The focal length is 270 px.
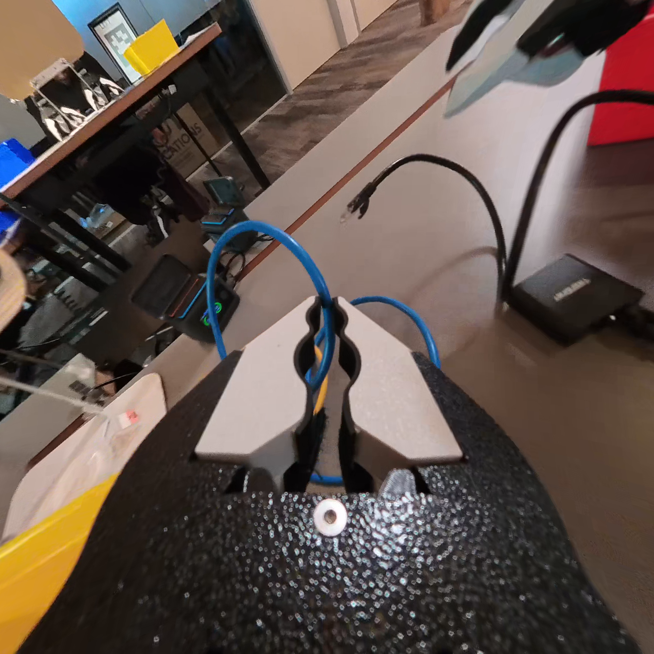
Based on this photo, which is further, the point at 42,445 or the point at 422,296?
the point at 42,445

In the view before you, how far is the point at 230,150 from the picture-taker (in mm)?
3168

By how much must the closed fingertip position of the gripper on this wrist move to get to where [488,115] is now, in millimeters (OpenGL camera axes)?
(214, 262, -212)

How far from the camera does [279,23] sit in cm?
301.6

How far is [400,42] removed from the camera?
2716mm

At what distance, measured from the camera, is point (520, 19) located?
0.486 ft

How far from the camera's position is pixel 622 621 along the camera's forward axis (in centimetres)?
12.3

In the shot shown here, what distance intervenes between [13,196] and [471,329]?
1.623m

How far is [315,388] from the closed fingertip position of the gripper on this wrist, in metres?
0.056

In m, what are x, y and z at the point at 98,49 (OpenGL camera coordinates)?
(-2.026, 2.454, -2.430)

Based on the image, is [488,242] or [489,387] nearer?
[489,387]

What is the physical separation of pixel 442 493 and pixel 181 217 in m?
2.863

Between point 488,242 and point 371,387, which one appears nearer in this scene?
point 371,387

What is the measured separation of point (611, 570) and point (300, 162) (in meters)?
0.618

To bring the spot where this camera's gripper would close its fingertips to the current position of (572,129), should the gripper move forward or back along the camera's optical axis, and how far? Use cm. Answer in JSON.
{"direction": "forward", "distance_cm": 13.9}

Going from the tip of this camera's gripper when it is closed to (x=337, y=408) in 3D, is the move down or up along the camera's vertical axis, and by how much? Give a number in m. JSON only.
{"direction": "down", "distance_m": 0.086}

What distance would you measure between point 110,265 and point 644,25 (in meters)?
3.237

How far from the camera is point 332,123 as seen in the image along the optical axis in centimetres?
236.2

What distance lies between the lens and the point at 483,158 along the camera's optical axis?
32.4 centimetres

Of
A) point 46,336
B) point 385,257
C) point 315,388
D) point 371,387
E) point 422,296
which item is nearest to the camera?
point 371,387

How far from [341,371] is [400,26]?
434.5cm

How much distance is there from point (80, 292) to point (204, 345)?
126.39 inches

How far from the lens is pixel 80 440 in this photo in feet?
1.111

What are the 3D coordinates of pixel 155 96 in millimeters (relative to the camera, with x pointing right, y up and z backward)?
(-746, 998, -1190)

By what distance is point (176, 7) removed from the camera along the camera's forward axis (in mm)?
2545

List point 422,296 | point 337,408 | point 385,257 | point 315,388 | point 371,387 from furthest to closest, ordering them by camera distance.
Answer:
point 385,257 → point 422,296 → point 337,408 → point 315,388 → point 371,387

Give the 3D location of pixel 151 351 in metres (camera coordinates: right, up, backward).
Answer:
(-0.279, -0.038, -0.435)
